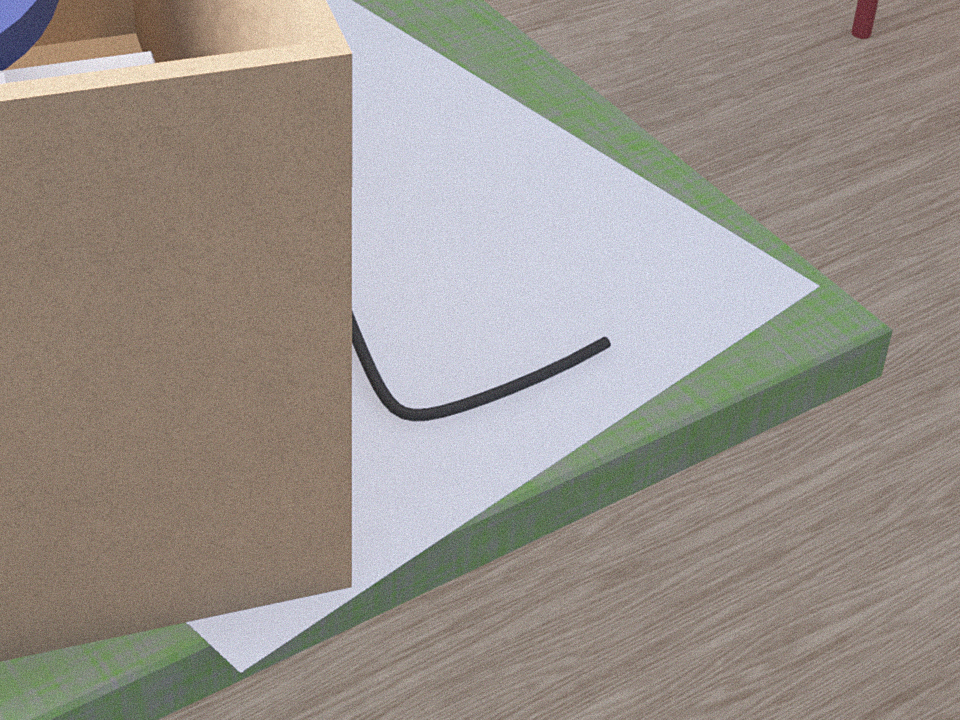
Estimate depth: the surface at (61, 309). 551 mm
How far is the surface at (346, 258) from me, looking through this camera? 572 mm
Is the surface at (119, 393) out past 410 mm from the camera? Return a boolean. true
How far does the camera sit from the surface at (227, 528)? 632 mm
